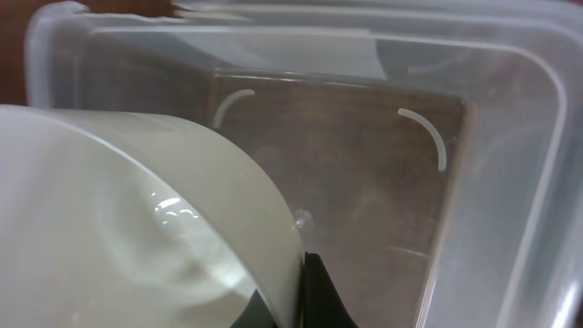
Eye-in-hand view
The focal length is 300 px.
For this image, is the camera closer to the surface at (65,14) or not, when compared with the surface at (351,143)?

yep

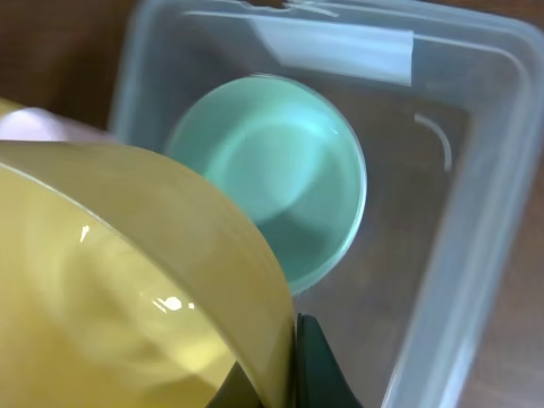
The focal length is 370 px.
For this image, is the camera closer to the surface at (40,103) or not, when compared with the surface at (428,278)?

nope

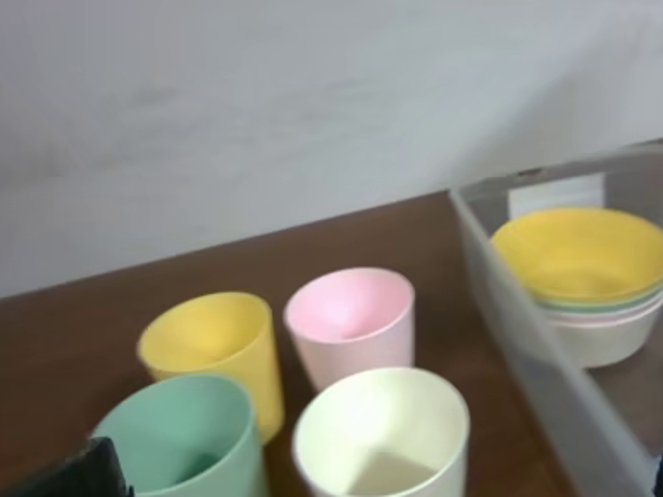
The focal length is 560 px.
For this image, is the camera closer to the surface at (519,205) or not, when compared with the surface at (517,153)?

yep

